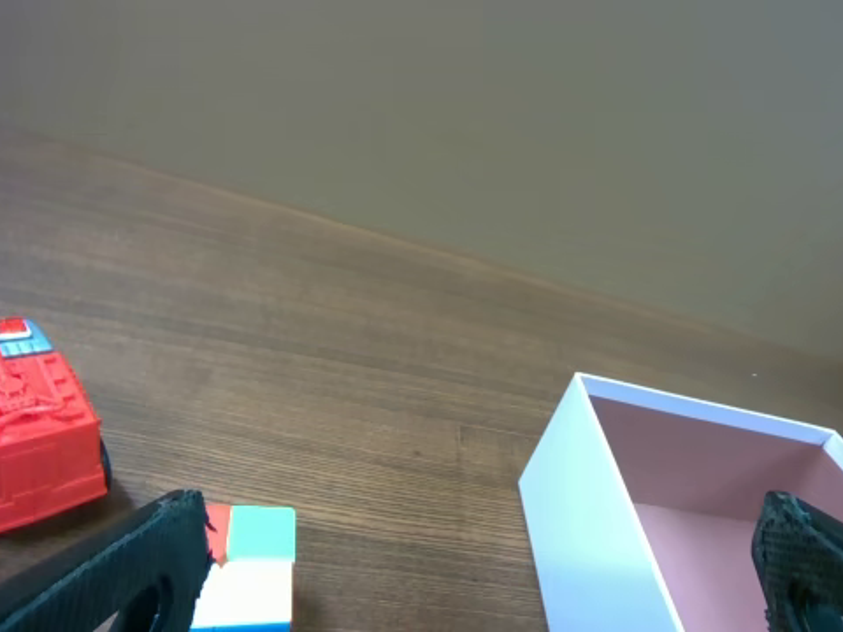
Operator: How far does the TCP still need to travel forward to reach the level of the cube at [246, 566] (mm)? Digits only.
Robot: 74
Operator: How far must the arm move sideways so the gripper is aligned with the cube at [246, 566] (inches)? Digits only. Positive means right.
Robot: -3.4
